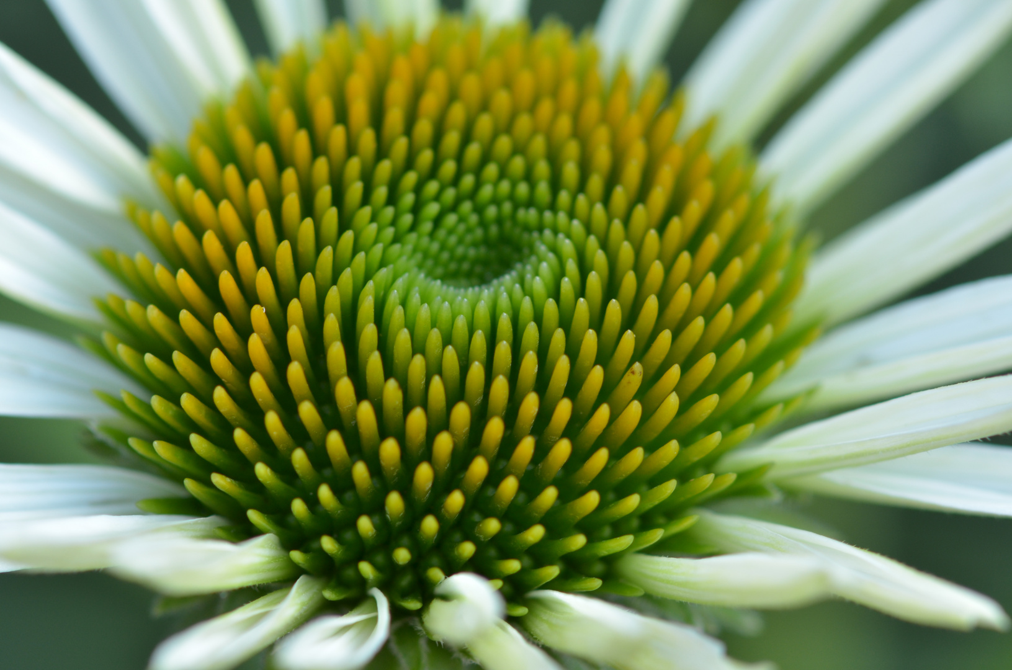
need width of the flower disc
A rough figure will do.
0.03m
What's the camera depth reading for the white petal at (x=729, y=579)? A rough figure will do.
0.06m
